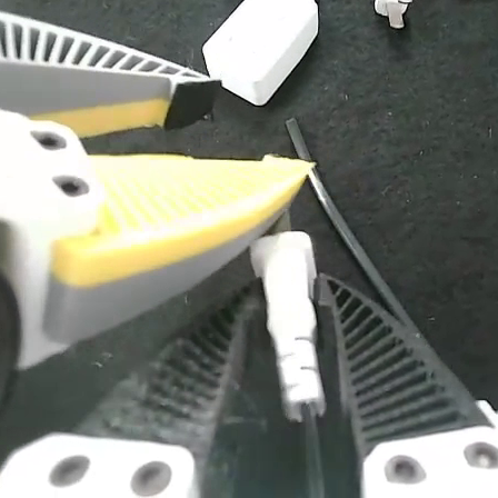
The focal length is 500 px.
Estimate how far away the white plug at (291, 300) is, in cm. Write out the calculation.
Physical size ≈ 4.3 cm
Edge pixels: (277, 234), (317, 413)
Apparent size = √((317 - 277)² + (413 - 234)²) = 183 px
Distance = focal length × physical size / apparent size = 500 × 4.3 / 183 = 11.7 cm
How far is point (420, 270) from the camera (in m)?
0.198
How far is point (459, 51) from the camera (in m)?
0.227
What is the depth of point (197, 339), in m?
0.102
